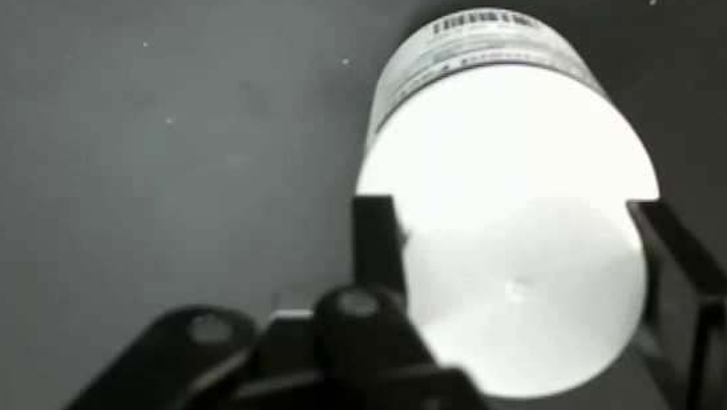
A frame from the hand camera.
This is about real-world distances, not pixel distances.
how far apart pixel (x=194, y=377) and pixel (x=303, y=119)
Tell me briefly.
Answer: Best guess: 6.7 in.
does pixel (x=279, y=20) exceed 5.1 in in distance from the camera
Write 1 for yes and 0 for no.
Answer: 1
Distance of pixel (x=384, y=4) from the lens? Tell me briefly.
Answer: Somewhere near 10.3 in.
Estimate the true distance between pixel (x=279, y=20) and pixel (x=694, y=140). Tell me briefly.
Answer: roughly 4.7 in
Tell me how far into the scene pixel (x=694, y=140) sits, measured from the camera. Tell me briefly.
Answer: Pixel (x=694, y=140) sits about 10.7 in away.
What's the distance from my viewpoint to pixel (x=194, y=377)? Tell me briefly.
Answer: Roughly 4.3 in.
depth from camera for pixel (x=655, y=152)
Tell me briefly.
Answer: Maybe 10.7 in.
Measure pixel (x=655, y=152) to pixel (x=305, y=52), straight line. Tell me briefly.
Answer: approx 4.0 in
